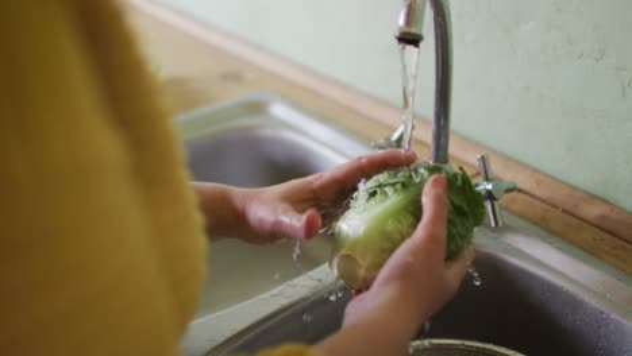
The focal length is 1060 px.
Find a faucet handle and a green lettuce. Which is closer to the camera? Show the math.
Faucet handle: at (492, 190), depth ≈ 106.3 cm
Green lettuce: at (399, 219), depth ≈ 93.2 cm
Compare the depths: 93.2 < 106.3
Answer: green lettuce
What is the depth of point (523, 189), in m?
1.138
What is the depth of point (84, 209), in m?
0.653
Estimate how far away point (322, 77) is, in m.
1.396
